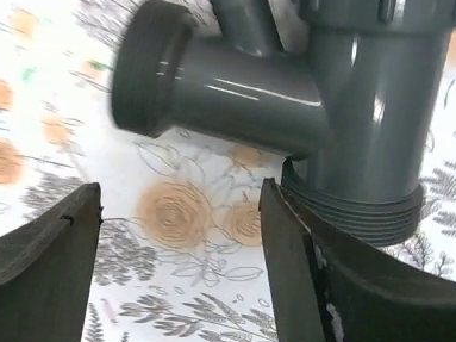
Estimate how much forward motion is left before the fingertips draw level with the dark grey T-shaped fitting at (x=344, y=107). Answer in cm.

3.1

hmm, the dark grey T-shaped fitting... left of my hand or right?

right

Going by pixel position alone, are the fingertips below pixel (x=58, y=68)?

yes

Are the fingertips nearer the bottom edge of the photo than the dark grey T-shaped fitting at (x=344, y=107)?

yes

